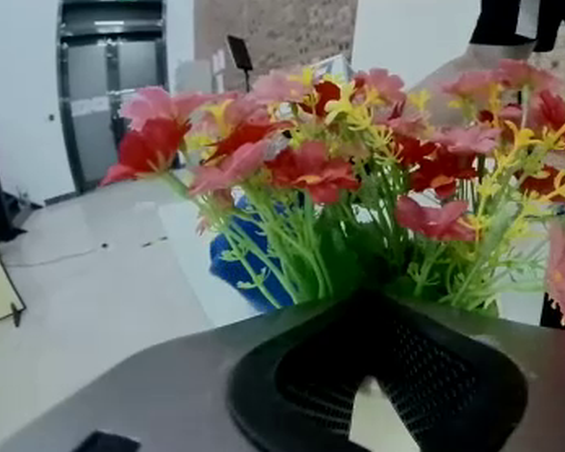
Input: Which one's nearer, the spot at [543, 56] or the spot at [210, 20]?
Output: Between the spot at [543, 56] and the spot at [210, 20], the one more in the foreground is the spot at [543, 56].
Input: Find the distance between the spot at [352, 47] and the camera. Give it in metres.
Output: By my estimate, the spot at [352, 47] is 1.53 metres from the camera.
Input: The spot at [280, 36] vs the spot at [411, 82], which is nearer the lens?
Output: Depth-wise, of the spot at [280, 36] and the spot at [411, 82], the nearer is the spot at [411, 82].
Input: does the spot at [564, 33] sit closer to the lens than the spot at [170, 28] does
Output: Yes
